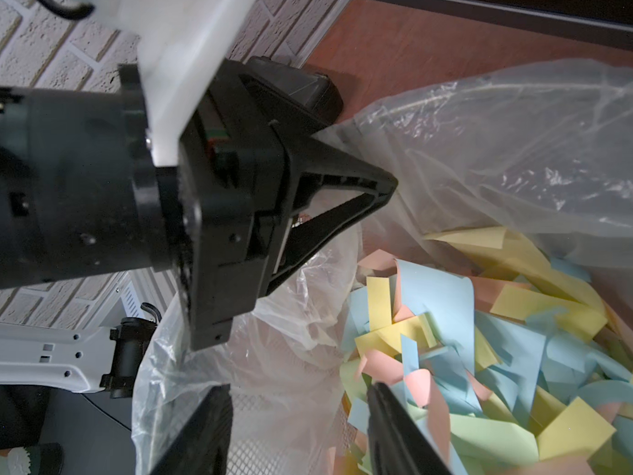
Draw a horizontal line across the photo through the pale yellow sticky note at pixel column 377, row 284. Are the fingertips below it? Yes
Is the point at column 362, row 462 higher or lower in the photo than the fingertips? Lower
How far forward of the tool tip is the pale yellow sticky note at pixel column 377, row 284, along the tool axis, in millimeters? 132 millimeters
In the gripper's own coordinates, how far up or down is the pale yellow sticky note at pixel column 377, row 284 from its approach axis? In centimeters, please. Down 5.5 centimeters
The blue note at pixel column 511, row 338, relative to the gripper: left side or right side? Right
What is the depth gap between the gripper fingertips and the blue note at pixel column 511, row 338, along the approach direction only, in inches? 2.8 inches
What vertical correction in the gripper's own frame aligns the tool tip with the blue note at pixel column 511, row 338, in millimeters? Down 46 millimeters
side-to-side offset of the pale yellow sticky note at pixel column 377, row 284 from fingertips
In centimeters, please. Right 5.7 centimeters
